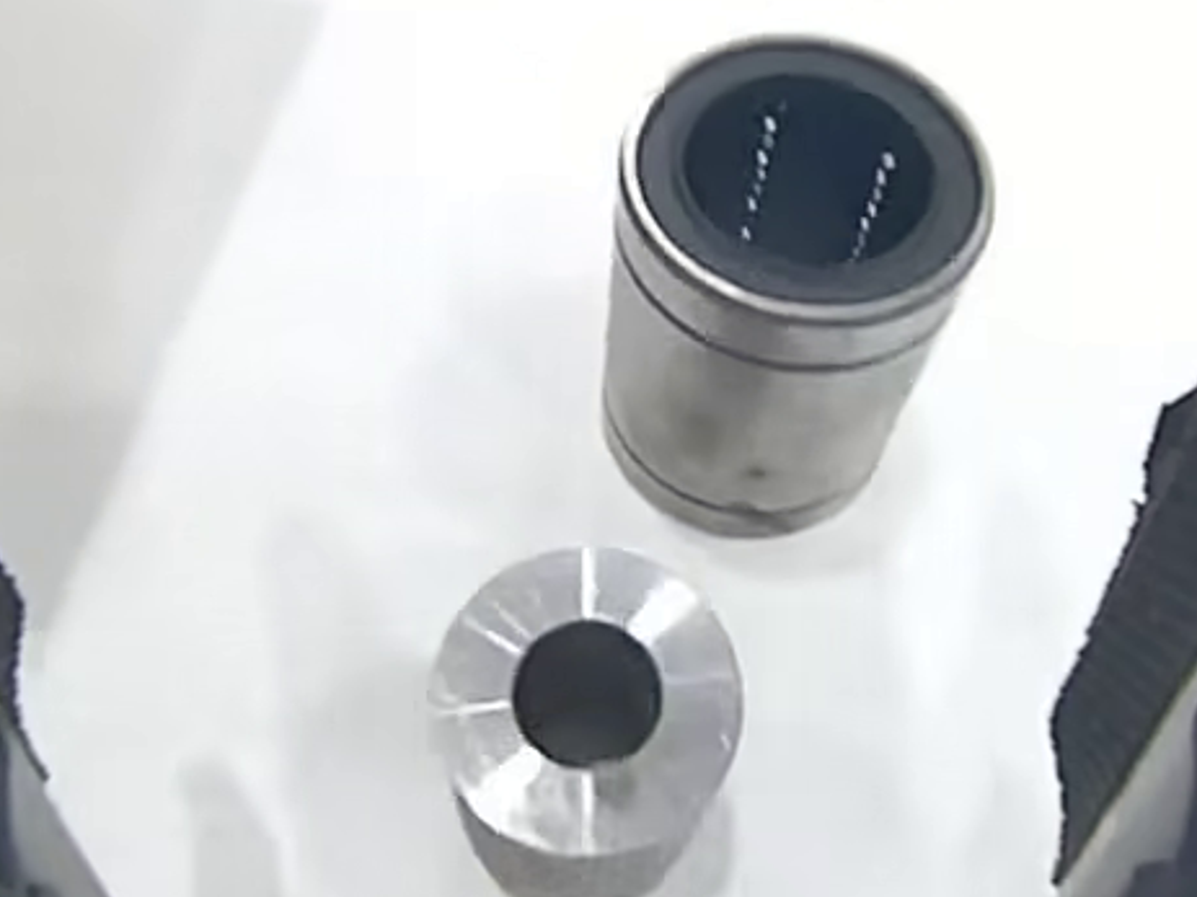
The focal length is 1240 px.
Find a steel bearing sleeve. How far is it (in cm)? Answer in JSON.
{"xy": [800, 290], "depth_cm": 15.7}
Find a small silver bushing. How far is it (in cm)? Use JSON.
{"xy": [590, 696], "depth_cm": 15.5}
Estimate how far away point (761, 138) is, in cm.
18.1
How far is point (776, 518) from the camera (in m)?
0.206
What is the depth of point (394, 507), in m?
0.214
